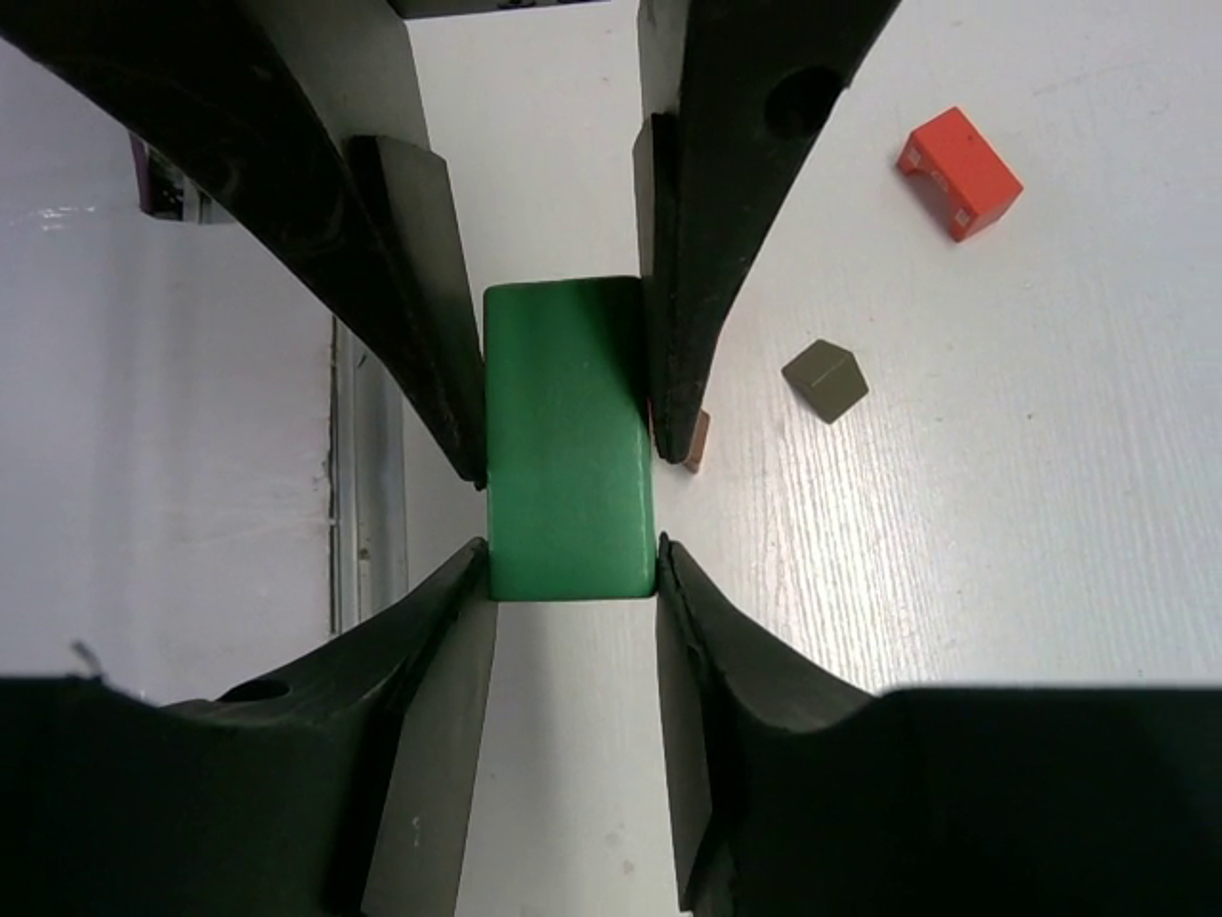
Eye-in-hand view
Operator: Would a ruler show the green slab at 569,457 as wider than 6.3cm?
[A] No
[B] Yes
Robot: A
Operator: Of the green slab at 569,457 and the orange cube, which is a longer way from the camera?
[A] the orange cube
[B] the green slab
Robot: A
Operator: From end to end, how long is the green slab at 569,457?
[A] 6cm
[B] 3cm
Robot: A
